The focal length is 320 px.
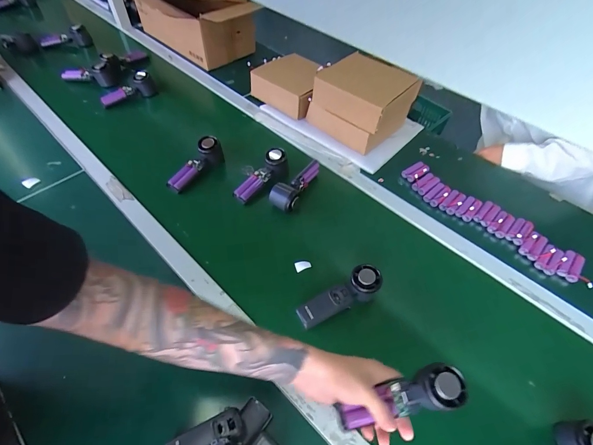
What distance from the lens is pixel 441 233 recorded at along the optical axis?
0.690m

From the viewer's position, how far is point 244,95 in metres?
0.985

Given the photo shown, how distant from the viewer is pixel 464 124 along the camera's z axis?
4.870 ft

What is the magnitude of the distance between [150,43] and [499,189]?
4.372 feet

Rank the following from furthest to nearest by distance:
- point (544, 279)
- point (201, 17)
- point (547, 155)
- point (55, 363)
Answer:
1. point (201, 17)
2. point (547, 155)
3. point (544, 279)
4. point (55, 363)

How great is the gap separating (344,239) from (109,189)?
0.557 meters

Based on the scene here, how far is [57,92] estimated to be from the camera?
3.315 ft

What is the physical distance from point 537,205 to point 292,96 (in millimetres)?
707

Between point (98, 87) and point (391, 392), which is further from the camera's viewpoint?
point (98, 87)

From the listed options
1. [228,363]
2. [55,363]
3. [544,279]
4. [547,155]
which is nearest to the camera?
[228,363]

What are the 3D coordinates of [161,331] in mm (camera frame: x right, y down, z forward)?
(-148, 119, 347)

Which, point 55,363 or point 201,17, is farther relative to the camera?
point 201,17

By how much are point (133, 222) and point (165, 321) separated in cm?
41.7

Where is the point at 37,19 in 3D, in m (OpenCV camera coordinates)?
(-1.115, -0.873, 1.365)

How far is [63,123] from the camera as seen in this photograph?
2.829 feet

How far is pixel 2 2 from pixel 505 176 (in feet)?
6.400

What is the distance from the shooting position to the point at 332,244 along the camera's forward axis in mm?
765

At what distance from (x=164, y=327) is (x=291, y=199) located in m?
0.408

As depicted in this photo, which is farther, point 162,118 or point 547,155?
point 162,118

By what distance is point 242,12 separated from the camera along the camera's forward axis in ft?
3.241

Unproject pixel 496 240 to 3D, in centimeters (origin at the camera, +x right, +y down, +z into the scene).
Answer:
(43.9, 3.9, 69.8)

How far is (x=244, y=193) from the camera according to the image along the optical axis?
721 mm

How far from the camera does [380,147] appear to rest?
86.0 centimetres
